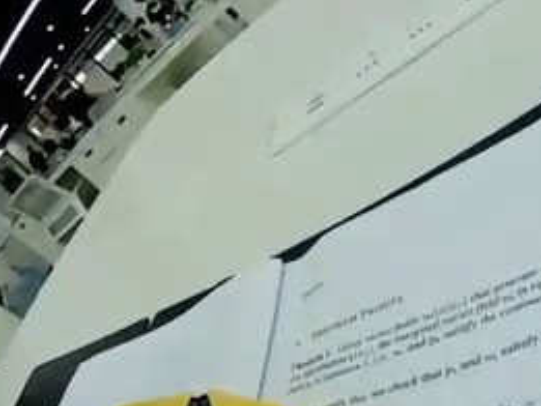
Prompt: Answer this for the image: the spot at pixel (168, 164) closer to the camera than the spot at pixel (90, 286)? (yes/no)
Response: No

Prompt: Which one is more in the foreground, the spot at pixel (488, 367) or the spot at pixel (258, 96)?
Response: spot at pixel (488, 367)

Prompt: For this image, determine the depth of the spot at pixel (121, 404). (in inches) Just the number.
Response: 7.4

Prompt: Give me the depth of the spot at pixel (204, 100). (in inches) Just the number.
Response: 23.9

